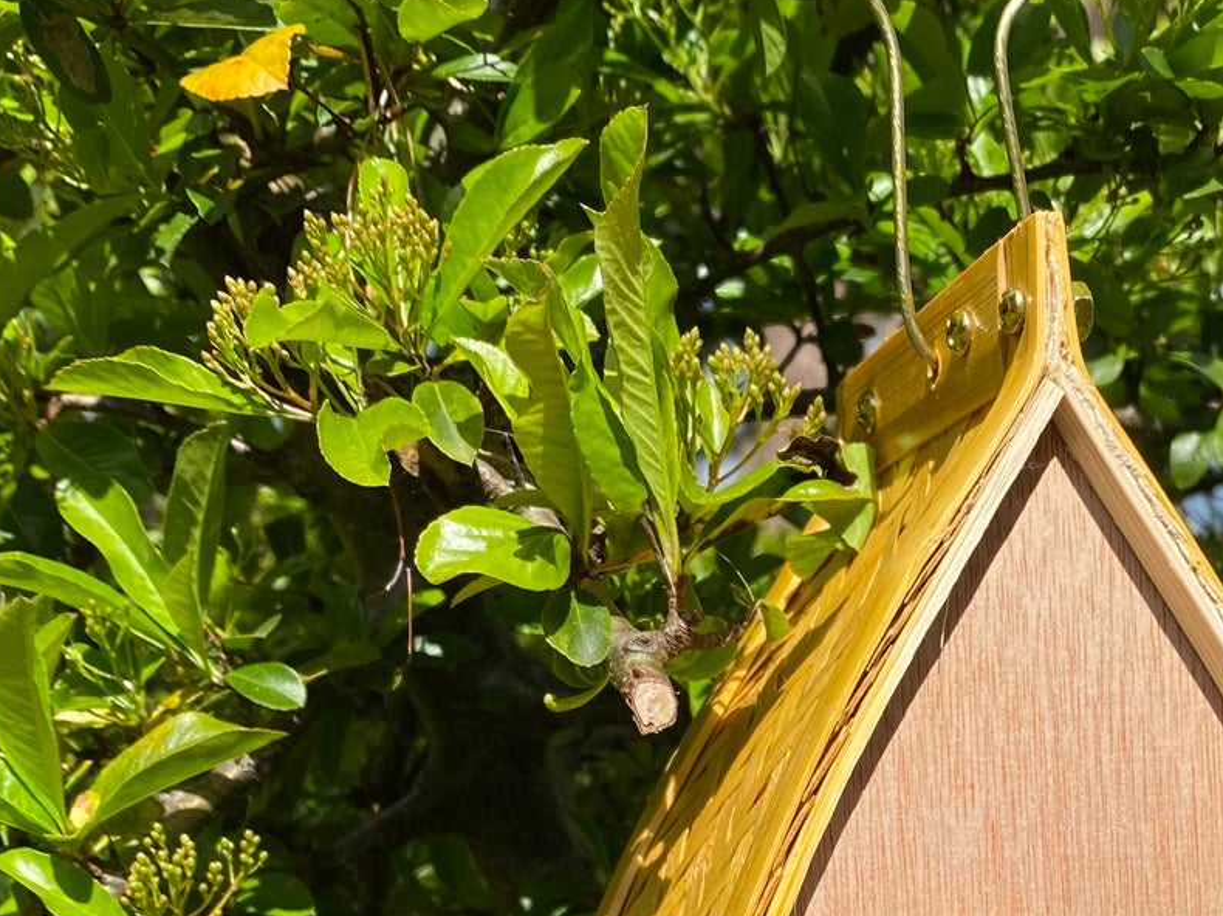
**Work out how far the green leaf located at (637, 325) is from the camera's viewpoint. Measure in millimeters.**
351

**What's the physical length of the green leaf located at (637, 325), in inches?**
2.6

